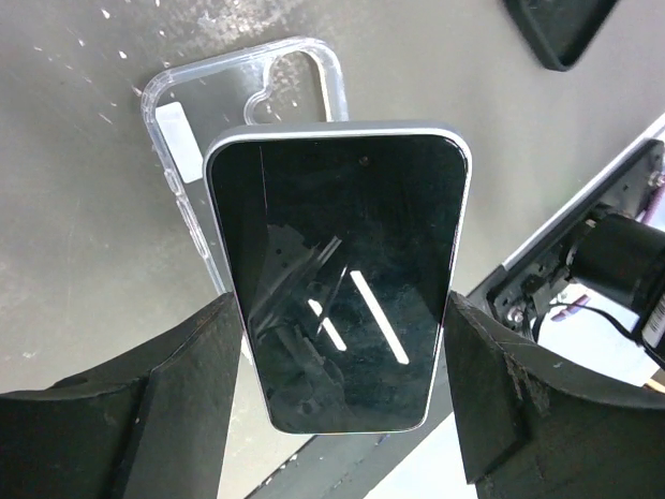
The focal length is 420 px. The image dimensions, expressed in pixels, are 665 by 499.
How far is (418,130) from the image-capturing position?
0.339ft

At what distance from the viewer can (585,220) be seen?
32.2 cm

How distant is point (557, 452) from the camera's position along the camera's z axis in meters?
0.067

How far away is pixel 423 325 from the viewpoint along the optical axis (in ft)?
0.476

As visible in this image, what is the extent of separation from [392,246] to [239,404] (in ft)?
0.533

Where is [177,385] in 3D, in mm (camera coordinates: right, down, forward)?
(-33, 29, 89)

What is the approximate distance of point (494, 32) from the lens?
0.685 ft

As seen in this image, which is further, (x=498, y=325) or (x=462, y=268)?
(x=462, y=268)

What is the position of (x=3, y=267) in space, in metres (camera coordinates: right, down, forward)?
(-0.115, 0.006, 0.148)

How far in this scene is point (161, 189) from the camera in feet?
0.533

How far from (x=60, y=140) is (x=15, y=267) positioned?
50 mm

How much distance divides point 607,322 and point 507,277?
0.887 ft

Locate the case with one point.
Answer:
(207, 99)

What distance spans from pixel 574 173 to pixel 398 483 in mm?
316

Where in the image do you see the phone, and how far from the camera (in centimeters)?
(340, 250), 12.6 centimeters

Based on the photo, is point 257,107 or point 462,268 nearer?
point 257,107

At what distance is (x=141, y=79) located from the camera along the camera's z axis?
5.61 inches

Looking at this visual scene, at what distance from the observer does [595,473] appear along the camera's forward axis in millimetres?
60

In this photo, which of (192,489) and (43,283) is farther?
(43,283)
